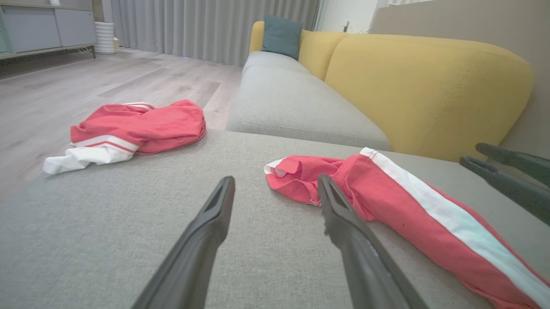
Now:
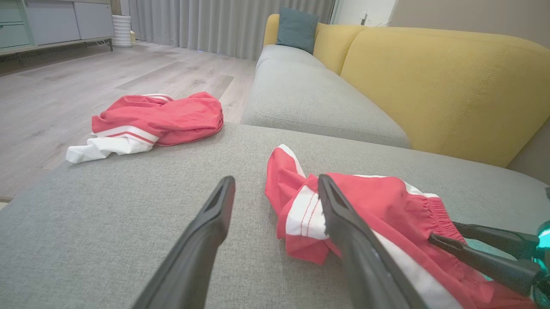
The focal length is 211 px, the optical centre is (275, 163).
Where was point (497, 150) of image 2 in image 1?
[472, 150]
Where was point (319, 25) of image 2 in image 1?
[304, 32]
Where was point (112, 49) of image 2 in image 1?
[95, 57]
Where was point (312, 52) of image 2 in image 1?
[297, 58]
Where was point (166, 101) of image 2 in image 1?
[147, 109]
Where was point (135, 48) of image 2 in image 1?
[118, 55]
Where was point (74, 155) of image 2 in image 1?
[52, 166]
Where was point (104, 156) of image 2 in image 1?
[82, 166]
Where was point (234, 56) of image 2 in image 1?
[220, 62]
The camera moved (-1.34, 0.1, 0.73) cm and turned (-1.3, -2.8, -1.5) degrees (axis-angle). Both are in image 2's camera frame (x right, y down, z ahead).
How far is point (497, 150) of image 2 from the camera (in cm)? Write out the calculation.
Same point in image 1: (472, 150)
Lens distortion: too large to triangulate
Estimated depth ~ 62.1 cm
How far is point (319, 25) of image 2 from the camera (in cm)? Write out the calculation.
Same point in image 1: (304, 32)
Lens distortion: small
With the camera's turn undone = (304, 32) rotated by (1.3, 2.8, 1.5) degrees = (319, 25)
Disparity in x = 319 - 319 = 0 px, too small to triangulate
Estimated depth ~ 249.4 cm
